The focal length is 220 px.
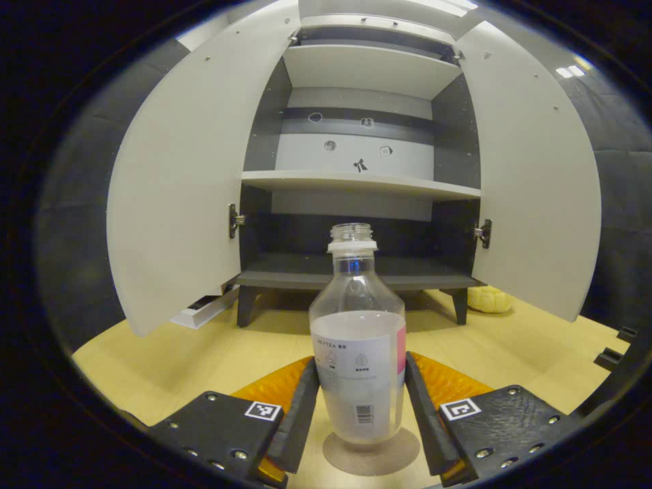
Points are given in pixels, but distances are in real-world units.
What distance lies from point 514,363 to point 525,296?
0.17 m

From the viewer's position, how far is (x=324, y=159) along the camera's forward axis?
63.4cm

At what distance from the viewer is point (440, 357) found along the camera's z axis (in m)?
0.30

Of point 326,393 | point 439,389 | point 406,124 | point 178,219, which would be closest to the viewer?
point 439,389

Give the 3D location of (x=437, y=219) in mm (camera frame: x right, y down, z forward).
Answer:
(320, -84, 568)

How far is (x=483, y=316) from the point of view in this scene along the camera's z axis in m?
0.42

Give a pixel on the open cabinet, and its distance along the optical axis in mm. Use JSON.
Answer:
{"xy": [361, 183], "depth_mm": 383}

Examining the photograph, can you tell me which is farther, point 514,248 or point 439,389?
point 514,248

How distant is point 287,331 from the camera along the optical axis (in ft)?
1.36

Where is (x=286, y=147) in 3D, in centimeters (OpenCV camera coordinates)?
(-13.4, -34.9, 62.7)

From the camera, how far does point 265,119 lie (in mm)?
446

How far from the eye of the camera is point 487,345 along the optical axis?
1.005 feet

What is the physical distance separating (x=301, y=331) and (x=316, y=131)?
0.65m

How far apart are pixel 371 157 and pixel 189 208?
570 millimetres

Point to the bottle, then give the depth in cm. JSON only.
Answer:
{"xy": [358, 352], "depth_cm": 9.2}

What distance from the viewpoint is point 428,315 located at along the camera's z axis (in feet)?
1.52

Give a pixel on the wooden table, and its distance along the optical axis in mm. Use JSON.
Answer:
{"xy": [192, 352], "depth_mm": 299}

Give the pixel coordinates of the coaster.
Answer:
(371,456)

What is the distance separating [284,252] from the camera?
1.947ft

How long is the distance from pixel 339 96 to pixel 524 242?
2.400ft

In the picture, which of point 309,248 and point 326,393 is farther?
point 309,248
